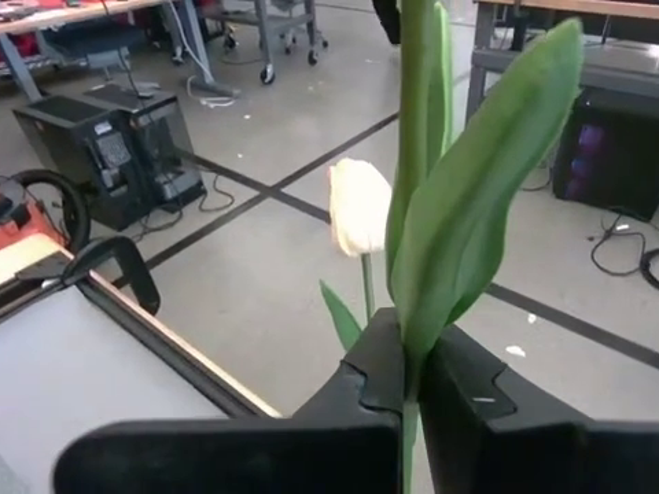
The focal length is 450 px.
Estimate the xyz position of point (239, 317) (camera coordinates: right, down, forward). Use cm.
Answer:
(-33.2, 26.5, 170.1)

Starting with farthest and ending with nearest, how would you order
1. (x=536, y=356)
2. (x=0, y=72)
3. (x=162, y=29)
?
(x=162, y=29) → (x=0, y=72) → (x=536, y=356)

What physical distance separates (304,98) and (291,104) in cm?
13.6

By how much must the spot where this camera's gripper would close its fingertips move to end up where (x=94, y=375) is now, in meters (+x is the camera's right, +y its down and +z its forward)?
(-0.274, 0.120, 0.394)

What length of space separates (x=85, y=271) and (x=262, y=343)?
103.2 centimetres

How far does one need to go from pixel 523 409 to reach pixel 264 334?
1620 mm

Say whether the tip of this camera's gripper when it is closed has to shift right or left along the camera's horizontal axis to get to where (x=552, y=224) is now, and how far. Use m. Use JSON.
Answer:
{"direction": "right", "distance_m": 1.014}

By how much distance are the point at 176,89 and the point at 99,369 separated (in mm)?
3533

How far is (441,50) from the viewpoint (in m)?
0.085

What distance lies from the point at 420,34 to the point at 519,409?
6.8 cm

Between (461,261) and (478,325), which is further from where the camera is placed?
(478,325)

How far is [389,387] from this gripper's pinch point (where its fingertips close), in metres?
0.044

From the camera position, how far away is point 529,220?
2.012 metres

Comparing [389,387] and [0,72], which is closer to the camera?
[389,387]

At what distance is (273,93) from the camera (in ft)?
11.261

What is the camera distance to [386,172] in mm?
2438

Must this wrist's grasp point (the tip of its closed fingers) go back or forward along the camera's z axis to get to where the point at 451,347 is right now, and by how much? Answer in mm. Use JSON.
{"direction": "back", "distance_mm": 28}

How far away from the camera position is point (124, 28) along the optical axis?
3.130 meters

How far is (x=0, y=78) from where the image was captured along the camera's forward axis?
3.948 meters

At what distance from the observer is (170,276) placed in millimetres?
1917

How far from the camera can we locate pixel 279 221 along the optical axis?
216.0 centimetres

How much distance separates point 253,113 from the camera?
3.188m

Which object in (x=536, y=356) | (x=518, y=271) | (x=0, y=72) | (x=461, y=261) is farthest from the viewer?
(x=0, y=72)

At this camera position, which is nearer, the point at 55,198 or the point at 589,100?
the point at 589,100

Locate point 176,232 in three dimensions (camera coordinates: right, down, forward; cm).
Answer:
(-71.1, -6.7, 215.8)

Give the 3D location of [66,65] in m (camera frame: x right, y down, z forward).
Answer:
(-1.766, -1.229, 3.165)

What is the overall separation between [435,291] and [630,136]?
2174mm
